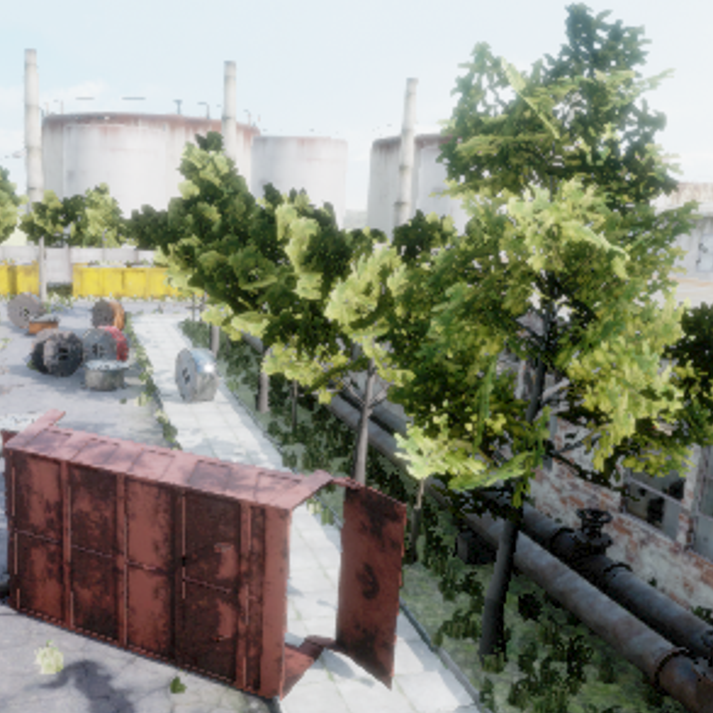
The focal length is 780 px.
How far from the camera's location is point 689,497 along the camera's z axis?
1575 cm

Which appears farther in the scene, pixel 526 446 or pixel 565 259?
pixel 526 446

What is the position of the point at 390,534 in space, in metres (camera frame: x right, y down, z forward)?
(0.45, 2.70, 11.75)

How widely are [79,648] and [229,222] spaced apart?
19087mm

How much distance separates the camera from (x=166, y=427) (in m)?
24.6

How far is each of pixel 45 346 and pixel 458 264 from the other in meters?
24.7

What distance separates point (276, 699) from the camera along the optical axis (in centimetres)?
1133

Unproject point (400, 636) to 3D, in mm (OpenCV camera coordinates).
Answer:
(712, 4993, 13778)

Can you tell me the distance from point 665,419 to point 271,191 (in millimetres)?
68440

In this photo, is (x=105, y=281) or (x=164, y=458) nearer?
(x=164, y=458)

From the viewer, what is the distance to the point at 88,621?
1265 cm

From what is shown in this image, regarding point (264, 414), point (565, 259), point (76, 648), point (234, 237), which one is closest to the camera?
point (565, 259)

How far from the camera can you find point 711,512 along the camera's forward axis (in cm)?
1626

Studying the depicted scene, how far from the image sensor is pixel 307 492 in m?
11.6

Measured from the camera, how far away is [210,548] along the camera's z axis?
11517mm

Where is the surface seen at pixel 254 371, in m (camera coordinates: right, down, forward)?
(-4.99, 0.75, 36.45)

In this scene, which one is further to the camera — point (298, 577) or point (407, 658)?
point (298, 577)

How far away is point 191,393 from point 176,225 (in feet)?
37.6

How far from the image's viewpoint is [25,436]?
13.3 m

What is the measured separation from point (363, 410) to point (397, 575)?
799cm

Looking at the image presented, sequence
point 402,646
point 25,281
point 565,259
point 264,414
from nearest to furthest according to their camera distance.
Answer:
1. point 565,259
2. point 402,646
3. point 264,414
4. point 25,281

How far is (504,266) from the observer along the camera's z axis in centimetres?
1200

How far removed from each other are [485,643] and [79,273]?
5492cm
